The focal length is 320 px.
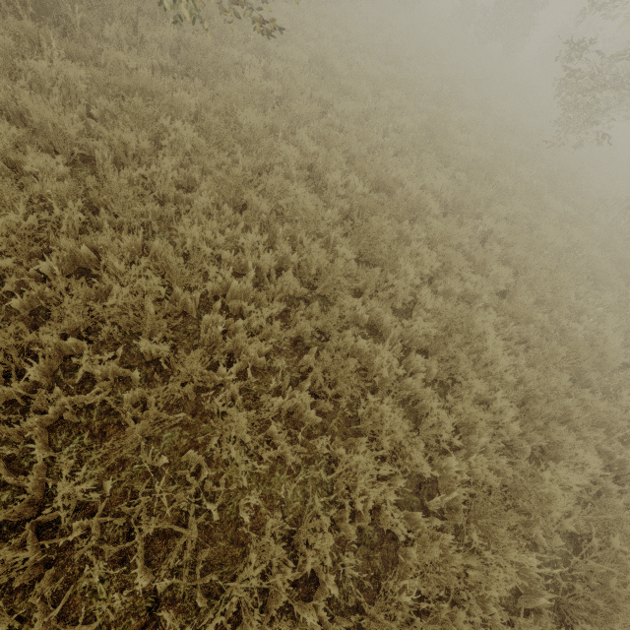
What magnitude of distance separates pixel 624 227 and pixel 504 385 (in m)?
10.3

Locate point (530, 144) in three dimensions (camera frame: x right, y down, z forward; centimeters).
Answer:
(883, -701, 1294)

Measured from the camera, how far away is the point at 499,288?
5910mm

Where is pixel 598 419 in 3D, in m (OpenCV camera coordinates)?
(4.35, 1.61, 4.82)

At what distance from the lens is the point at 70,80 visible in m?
4.68

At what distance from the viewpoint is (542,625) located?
10.2ft

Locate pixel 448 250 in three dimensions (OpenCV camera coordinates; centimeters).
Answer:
(242, -117, 573)

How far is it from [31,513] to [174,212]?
3.67 meters

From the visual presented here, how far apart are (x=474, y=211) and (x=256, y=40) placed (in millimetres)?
7607

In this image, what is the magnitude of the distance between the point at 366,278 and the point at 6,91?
17.5 ft

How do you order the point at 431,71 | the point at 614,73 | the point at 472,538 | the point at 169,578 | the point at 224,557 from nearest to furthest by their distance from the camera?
the point at 169,578
the point at 224,557
the point at 472,538
the point at 614,73
the point at 431,71

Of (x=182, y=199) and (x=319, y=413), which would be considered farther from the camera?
(x=182, y=199)

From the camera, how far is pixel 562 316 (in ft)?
20.7

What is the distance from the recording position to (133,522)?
2393mm

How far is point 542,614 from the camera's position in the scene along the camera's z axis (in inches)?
125

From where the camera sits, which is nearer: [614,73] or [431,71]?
[614,73]

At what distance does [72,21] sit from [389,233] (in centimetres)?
662

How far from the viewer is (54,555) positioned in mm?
2334

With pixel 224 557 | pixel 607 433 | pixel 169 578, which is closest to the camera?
pixel 169 578

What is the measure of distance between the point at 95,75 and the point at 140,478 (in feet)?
19.4

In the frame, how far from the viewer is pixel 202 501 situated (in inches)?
111

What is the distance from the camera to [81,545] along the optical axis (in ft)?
7.91
